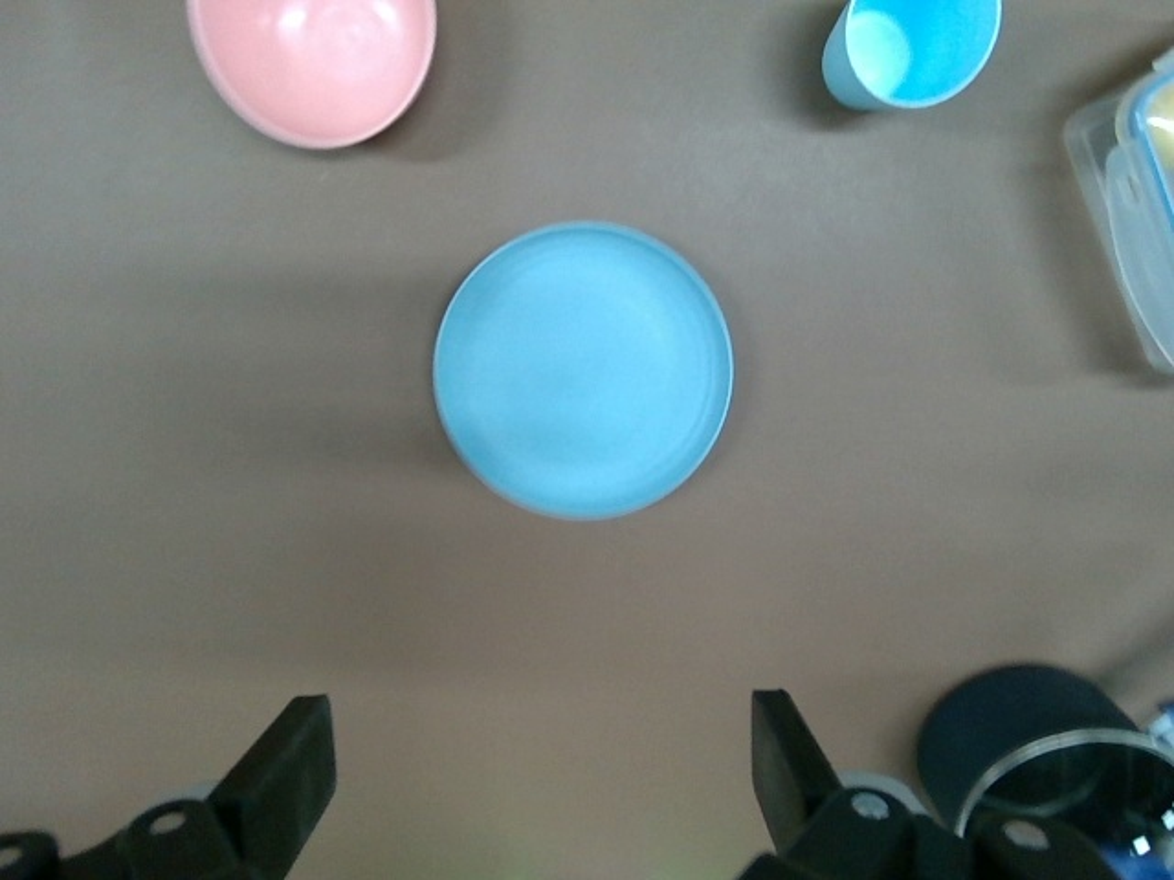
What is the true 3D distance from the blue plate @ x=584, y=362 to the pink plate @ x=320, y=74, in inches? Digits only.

9.7

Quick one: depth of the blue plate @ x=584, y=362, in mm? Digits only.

493

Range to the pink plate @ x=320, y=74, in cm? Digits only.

43.8

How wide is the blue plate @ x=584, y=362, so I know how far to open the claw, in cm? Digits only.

20.3

